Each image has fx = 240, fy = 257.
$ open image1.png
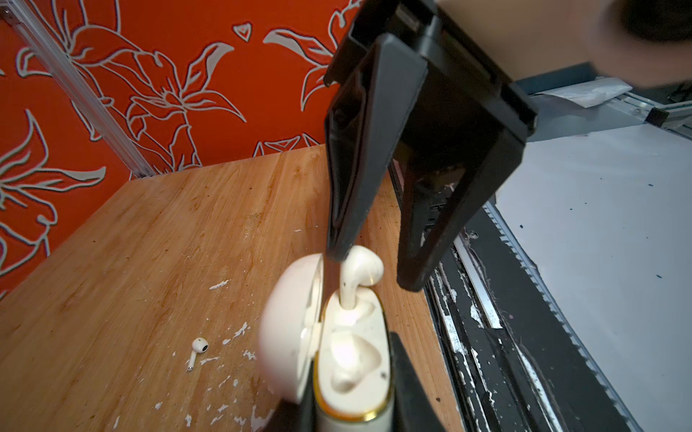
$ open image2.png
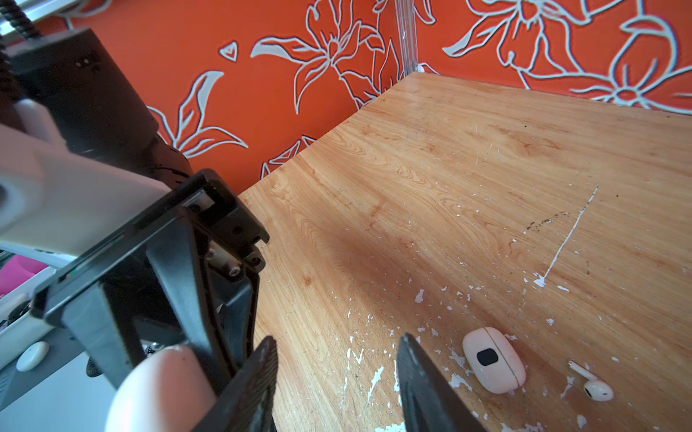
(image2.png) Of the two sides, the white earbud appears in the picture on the right.
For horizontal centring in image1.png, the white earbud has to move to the right.
